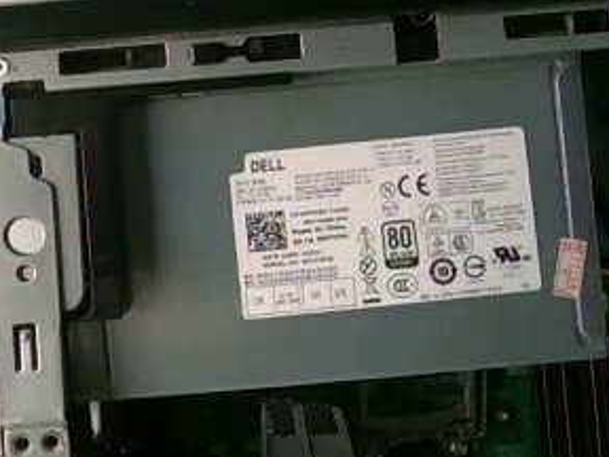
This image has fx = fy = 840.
How about the white label at x=394, y=221, does it exceed 0.1 m across? Answer: nope
Actual length of the white label at x=394, y=221, please. Measure in m. Answer in a sentence. Answer: The overall length of the white label at x=394, y=221 works out to 0.077 m.
i need the depth for the white label at x=394, y=221
Measure in m. Tell me briefly. Answer: The depth at the white label at x=394, y=221 is 0.216 m.
